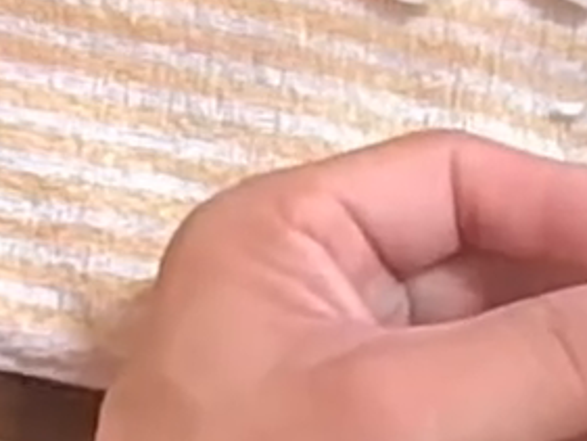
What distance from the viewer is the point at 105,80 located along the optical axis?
27.5cm

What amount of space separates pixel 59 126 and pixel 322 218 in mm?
69

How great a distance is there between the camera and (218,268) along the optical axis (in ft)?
0.740

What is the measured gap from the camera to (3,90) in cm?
27.3

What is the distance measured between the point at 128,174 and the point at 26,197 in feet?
0.068

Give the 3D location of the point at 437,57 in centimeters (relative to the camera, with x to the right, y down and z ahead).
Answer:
(3.0, -3.3, 28.0)

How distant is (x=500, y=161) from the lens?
23.7 cm

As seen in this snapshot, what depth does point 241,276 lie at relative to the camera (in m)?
0.223

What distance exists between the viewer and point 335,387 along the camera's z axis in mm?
201

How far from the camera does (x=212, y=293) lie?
0.222 m

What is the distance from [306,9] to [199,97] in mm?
28

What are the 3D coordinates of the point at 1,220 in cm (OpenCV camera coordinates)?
(-5.8, 0.0, 27.5)

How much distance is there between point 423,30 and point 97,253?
0.262 feet

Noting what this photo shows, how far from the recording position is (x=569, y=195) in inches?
9.19

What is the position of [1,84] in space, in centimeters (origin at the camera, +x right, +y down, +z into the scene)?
(-5.8, -2.7, 27.3)

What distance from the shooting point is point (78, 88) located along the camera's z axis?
0.900 ft
